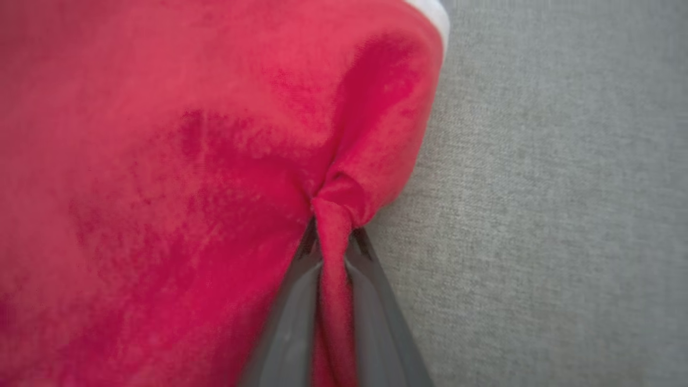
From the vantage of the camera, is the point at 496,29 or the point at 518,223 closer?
the point at 518,223

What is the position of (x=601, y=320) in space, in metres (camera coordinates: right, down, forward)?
(0.086, 0.036, 0.083)

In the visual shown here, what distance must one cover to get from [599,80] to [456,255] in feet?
0.32

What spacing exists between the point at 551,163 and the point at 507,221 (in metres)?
0.03

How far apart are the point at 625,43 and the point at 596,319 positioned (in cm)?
12.3

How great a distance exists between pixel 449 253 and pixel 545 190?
43 millimetres

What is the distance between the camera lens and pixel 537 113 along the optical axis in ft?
0.33

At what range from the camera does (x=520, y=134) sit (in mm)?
100

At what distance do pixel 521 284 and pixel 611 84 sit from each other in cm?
9.5

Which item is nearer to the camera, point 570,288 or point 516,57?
point 570,288

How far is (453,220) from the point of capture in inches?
3.69

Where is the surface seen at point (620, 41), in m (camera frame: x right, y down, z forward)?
(0.126, -0.078, 0.110)

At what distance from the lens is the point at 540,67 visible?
0.351 ft

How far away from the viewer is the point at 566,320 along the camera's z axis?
84 millimetres

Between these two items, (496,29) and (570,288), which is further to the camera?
(496,29)

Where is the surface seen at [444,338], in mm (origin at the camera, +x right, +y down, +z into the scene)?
(33, 42, 86)

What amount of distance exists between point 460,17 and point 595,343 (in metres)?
0.14

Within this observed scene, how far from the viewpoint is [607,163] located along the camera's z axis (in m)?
0.10

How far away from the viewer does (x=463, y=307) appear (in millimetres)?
87

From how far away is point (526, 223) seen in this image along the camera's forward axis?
92 millimetres

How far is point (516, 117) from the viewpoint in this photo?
4.00 inches
